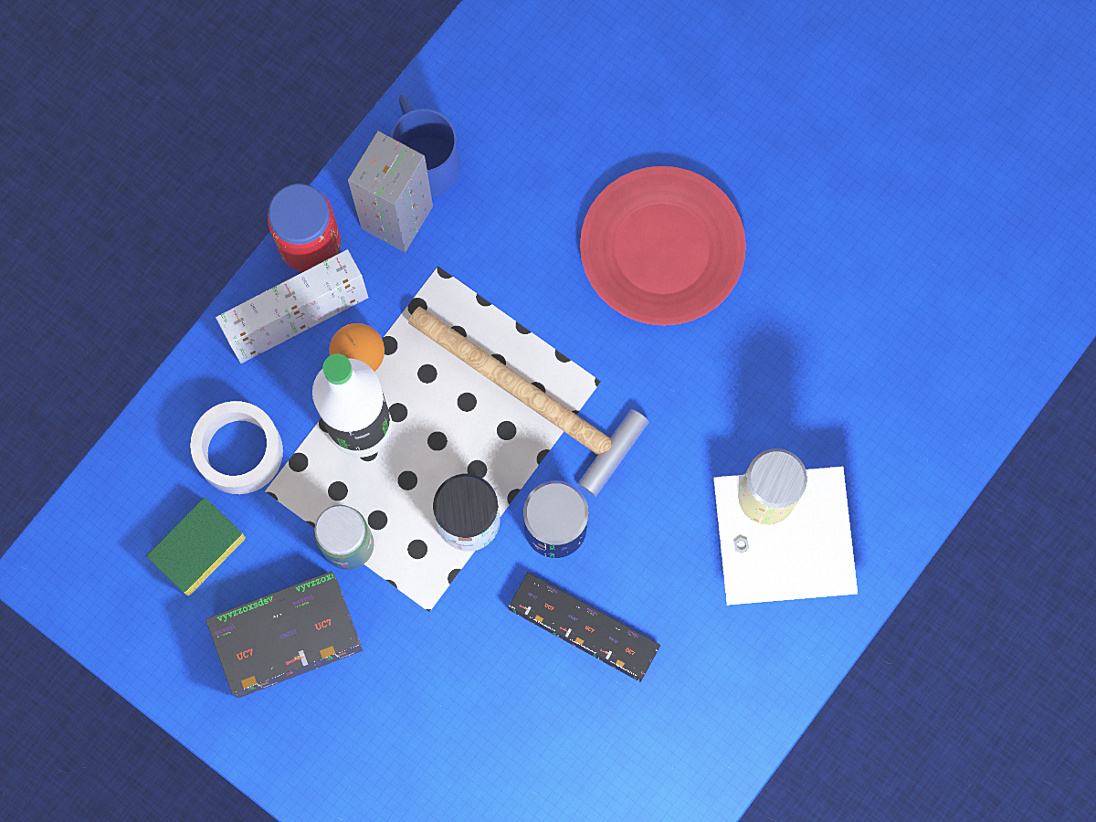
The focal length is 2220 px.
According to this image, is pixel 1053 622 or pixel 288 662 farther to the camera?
pixel 1053 622

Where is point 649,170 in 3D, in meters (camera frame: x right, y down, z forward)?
(0.124, -0.292, 2.694)

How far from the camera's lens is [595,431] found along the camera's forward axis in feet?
8.59

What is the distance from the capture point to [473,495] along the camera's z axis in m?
2.52

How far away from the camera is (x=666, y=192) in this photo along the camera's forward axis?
2.70 meters

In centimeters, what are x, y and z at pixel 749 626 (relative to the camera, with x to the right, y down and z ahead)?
(23.6, 25.2, 259.5)

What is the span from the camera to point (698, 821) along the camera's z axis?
254.7cm

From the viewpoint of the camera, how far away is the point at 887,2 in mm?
2760

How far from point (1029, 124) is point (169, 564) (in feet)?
3.84

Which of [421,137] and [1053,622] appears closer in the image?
[421,137]

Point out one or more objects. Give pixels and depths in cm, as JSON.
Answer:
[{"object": "box", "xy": [584, 627], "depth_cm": 255.9}]

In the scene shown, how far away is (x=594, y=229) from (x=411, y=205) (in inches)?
9.32

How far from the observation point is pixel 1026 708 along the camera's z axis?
3.50 metres

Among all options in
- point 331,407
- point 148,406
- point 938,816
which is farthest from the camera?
point 938,816

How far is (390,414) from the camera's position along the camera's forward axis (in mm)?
2648

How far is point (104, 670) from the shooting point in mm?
2584

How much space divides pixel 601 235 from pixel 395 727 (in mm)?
638

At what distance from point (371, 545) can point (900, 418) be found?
647mm
